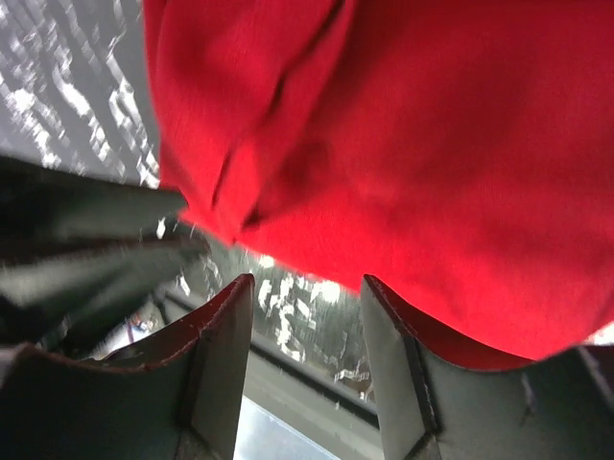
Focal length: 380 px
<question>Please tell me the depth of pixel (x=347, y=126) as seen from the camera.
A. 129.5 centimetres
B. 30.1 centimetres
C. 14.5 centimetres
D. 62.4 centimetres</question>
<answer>C</answer>
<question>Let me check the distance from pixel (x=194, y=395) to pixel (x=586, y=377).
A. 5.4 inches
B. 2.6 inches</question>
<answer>B</answer>
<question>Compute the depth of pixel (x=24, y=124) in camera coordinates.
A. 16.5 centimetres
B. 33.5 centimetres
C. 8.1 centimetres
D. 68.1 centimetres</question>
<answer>B</answer>
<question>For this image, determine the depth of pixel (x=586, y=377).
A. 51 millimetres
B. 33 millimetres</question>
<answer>B</answer>
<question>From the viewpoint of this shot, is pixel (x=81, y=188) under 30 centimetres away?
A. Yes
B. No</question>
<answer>A</answer>
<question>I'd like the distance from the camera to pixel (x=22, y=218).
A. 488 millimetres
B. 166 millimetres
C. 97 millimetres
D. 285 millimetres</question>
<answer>B</answer>
